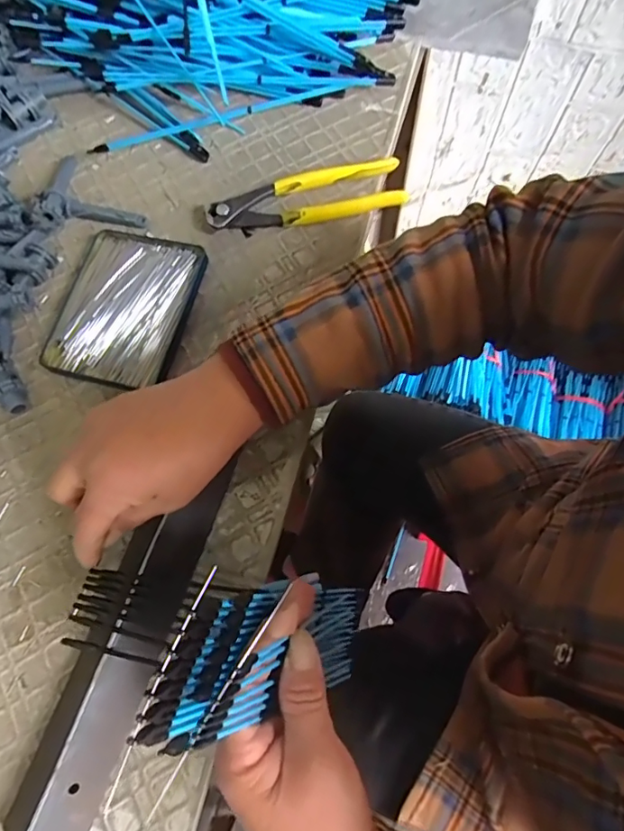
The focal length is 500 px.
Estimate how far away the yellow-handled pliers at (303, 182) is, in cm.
42.6
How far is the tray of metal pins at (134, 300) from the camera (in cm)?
40.1
